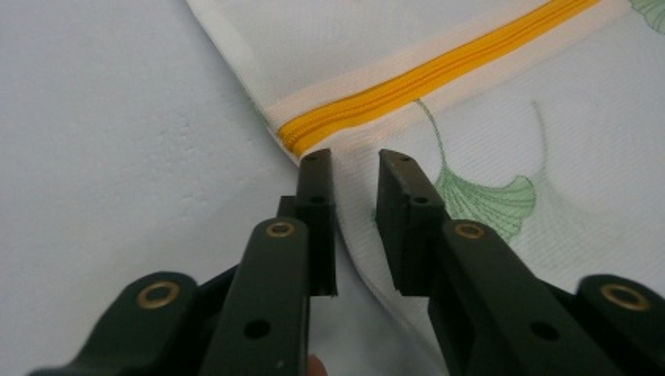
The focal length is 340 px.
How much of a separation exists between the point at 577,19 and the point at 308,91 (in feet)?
0.428

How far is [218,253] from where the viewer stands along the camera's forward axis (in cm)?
11.4

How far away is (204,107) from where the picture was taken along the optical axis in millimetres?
134

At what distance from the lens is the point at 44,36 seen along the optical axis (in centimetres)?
13.8

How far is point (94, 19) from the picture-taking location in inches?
5.54

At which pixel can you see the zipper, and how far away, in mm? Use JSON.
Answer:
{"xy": [438, 74], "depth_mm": 140}

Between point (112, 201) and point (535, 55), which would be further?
point (535, 55)

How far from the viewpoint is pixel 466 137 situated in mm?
131

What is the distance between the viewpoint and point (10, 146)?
4.86 inches

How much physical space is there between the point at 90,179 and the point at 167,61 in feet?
0.180

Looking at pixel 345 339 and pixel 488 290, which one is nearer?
pixel 488 290

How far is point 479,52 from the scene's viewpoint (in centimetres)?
14.7

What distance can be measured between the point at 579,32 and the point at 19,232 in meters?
0.238

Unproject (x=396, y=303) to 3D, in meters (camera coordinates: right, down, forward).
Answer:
(0.020, 0.036, 0.105)

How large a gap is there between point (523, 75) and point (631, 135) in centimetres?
4.9

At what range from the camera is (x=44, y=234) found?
11.4 centimetres

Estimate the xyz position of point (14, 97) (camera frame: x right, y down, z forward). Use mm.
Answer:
(-122, -35, 130)

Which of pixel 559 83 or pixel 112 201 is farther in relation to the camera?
pixel 559 83
